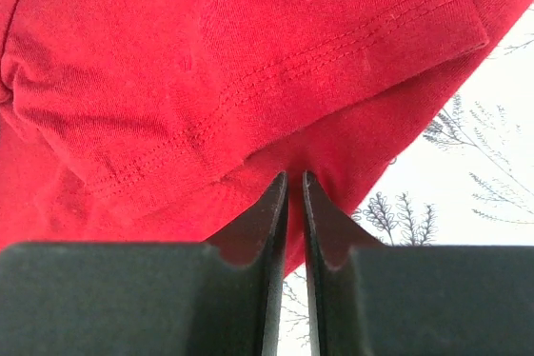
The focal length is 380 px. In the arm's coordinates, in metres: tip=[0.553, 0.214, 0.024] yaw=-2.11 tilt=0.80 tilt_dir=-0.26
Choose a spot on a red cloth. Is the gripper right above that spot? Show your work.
Red cloth: pixel (190, 50)
Spot straight below the gripper: (294, 179)
Gap right in the picture ≈ -0.044 m
Gap up in the picture ≈ 0.052 m
Picture right, in the arm's axes = (cos(yaw), sin(yaw)) = (cos(-2.11), sin(-2.11)) = (-0.513, -0.858)
Picture up, in the arm's axes = (-sin(yaw), cos(yaw)) = (0.858, -0.513)
Move = gap right × picture right + gap up × picture up = -0.044 × (-0.513, -0.858) + 0.052 × (0.858, -0.513) = (0.067, 0.011) m
New position = tip + move = (0.553, 0.214) + (0.067, 0.011) = (0.620, 0.225) m
Distance to move = √(0.067² + 0.011²) = 0.068 m
Lined up (within 0.02 m)? 0.068 ≥ 0.02, so no
